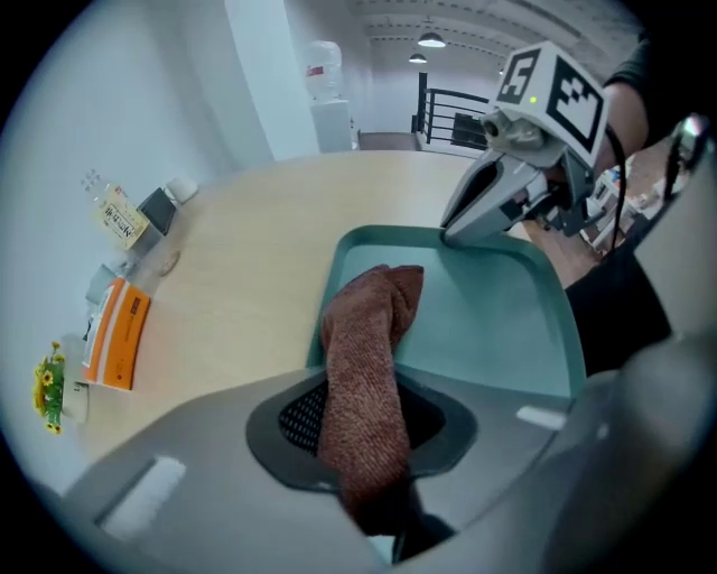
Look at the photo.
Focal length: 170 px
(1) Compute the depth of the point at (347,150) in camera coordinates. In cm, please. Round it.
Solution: From where the picture was taken, the point at (347,150) is about 122 centimeters away.
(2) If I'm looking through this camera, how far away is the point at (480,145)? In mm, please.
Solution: Seen from the camera, the point at (480,145) lies at a depth of 2037 millimeters.
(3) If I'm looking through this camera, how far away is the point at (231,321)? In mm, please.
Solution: The distance between the lens and the point at (231,321) is 149 millimeters.
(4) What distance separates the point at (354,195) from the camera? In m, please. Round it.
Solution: Along the camera's viewing axis, the point at (354,195) is 0.24 meters out.
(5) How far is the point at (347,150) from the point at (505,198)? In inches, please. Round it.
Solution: Straight-line distance, the point at (347,150) to the point at (505,198): 61 inches.
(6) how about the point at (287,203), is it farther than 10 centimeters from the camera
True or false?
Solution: True.
